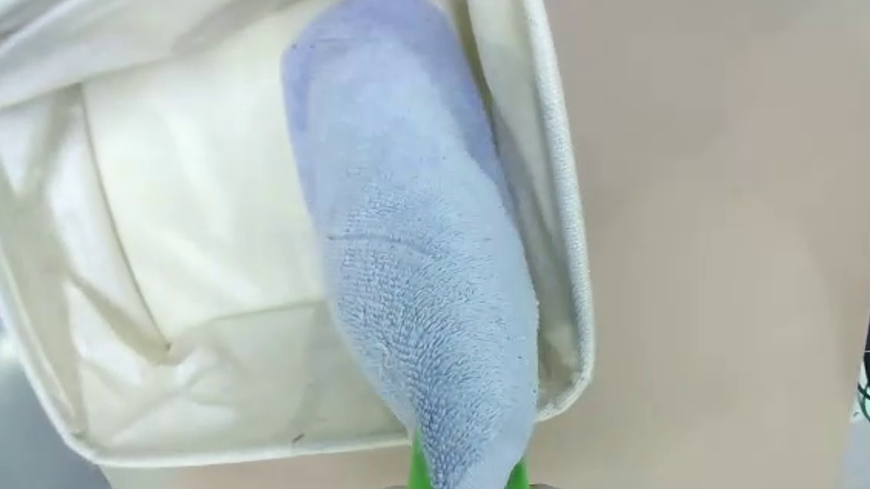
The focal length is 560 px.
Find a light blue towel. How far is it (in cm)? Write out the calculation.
Pixel: (429, 285)
Edges: (336, 318), (527, 269)
Span in pixels = √((527 − 336)² + (318 − 269)²) = 197 px
True span ≈ 5.4 cm
Distance from the camera = focal length × true span / span in pixels = 560 × 5.4 / 197 = 15.4 cm
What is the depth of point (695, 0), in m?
0.275
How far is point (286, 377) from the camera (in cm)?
28.9
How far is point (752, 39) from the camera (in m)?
0.284
